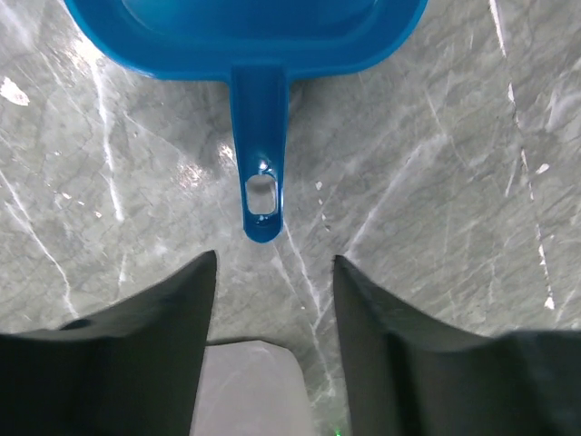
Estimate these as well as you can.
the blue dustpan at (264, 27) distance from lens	13 centimeters.
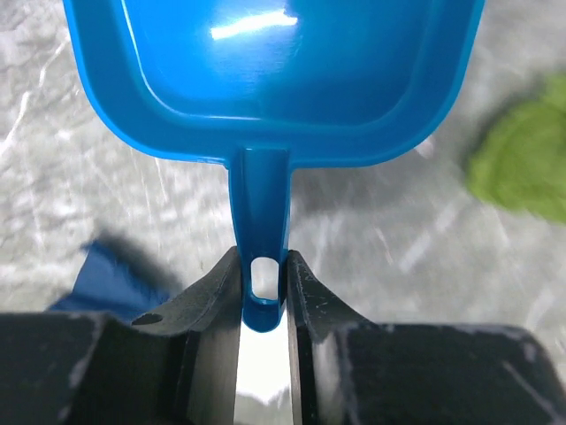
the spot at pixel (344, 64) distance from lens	12 centimeters.
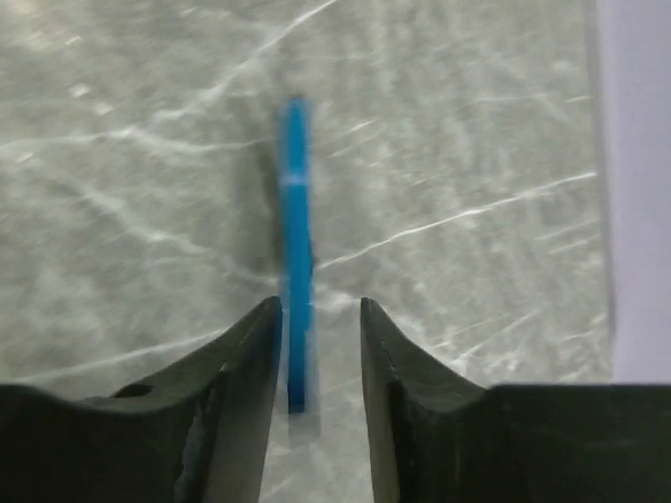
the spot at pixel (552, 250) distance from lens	39 centimeters.
